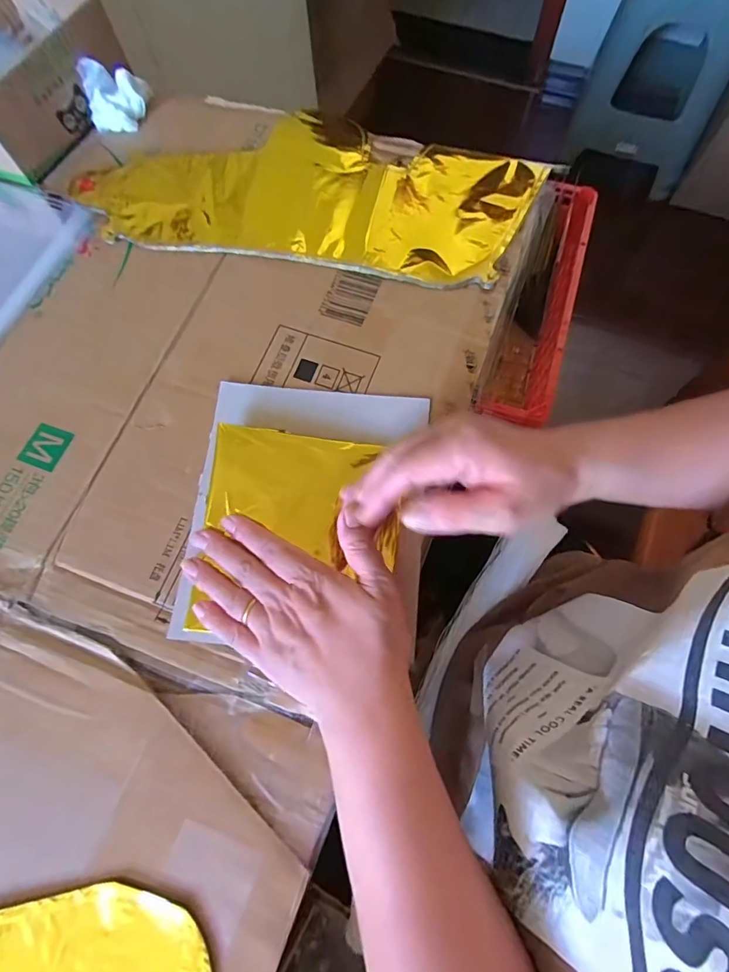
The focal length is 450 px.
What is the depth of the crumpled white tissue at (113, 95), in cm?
44.9
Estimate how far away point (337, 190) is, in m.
0.411
